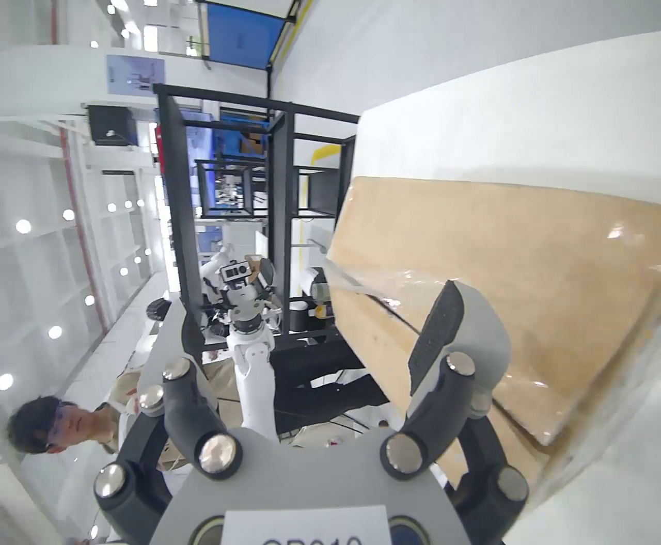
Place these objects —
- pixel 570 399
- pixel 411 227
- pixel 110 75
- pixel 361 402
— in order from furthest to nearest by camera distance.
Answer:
pixel 110 75 > pixel 361 402 > pixel 411 227 > pixel 570 399

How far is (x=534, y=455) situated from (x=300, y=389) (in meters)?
1.013

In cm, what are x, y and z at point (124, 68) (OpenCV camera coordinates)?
(-214.4, -222.5, 252.0)

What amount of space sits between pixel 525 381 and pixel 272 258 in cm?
96.7

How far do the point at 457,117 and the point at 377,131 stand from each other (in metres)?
0.198

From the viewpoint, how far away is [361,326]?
338 millimetres

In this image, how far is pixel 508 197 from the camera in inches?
6.04

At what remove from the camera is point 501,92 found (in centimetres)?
28.7

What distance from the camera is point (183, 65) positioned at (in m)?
2.709

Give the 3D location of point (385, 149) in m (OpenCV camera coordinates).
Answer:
(0.128, -0.240, 0.490)

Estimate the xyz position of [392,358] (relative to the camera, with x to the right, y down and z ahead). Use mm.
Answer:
(78, 98, 276)

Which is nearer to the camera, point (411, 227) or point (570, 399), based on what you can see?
point (570, 399)

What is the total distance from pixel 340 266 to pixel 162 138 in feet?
1.988

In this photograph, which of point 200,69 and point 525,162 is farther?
point 200,69

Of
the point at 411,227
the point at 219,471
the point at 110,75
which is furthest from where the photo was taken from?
the point at 110,75

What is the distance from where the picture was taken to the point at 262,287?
1.580 feet

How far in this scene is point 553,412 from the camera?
0.116 metres

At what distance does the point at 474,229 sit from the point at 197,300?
0.903 metres

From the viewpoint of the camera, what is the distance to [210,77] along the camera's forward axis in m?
2.848

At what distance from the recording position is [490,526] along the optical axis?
2.13 inches

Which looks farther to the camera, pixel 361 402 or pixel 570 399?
pixel 361 402

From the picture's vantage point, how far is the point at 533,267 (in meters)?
0.136

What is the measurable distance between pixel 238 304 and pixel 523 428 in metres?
0.433
